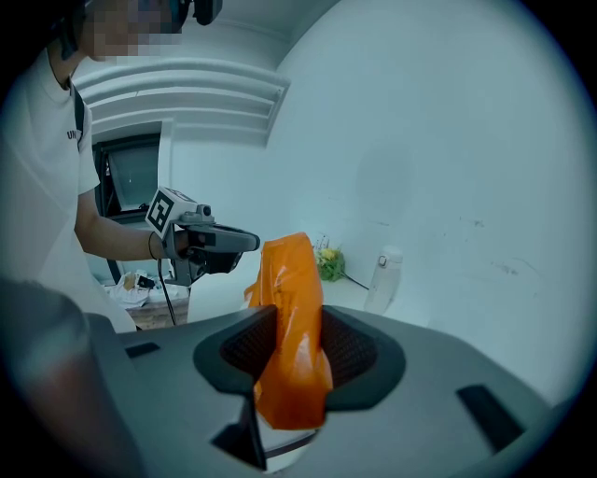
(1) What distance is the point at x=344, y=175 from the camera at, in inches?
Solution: 20.4
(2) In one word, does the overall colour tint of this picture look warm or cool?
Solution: Cool
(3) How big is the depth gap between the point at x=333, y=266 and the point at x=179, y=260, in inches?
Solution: 13.6
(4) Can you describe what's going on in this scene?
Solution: A gripper in the foreground holds a crinkled, glossy orange item between its dark jaws. To the left, a person in a white T-shirt holds another gripper with a black-and-white marker cube on it. Behind them are pale walls, a white bottle and something green and leafy-looking.
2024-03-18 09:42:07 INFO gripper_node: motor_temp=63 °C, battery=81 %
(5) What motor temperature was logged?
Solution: 63 °C
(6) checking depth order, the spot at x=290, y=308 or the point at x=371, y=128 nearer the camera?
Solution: spot at x=290, y=308
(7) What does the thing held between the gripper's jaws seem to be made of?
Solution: It looks like thin, shiny plastic.
